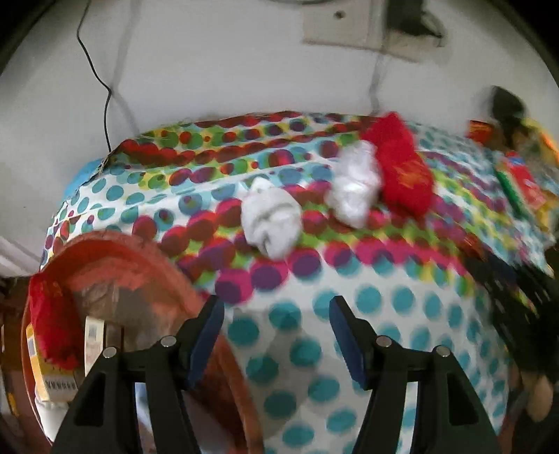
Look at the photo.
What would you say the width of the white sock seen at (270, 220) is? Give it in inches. 2.0 inches or so.
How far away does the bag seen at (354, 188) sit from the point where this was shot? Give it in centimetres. Looks like 16.7 centimetres.
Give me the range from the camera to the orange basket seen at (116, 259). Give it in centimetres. About 17.8 centimetres.
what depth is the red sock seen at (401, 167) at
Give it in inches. Looks like 6.5 inches.
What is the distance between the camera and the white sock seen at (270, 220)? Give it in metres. I'd say 0.157 metres.
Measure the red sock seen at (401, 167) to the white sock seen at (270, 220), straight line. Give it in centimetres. 13.2 centimetres or so.
